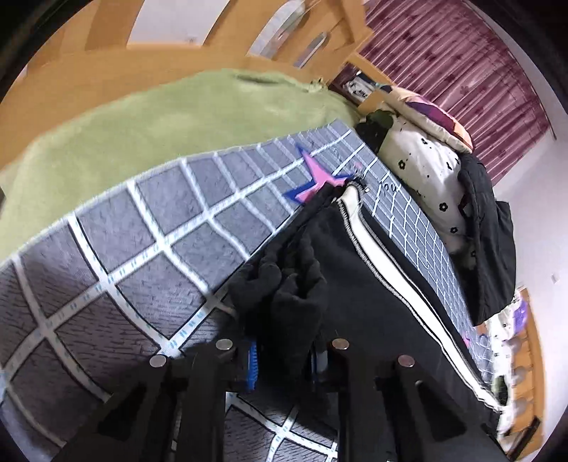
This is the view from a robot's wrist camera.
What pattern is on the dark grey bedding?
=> a grid of pale lines
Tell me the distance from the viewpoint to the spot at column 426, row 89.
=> approx. 54 inches
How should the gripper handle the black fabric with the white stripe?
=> pinch it gently and avoid yanking it
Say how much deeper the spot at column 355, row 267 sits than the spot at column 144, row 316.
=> approx. 4 inches
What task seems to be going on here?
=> handling or folding clothing on a bed
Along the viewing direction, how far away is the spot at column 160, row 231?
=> approx. 4 inches
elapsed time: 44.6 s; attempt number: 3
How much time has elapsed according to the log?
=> The elapsed time is 44.6 s.
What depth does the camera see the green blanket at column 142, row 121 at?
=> approx. 5 inches
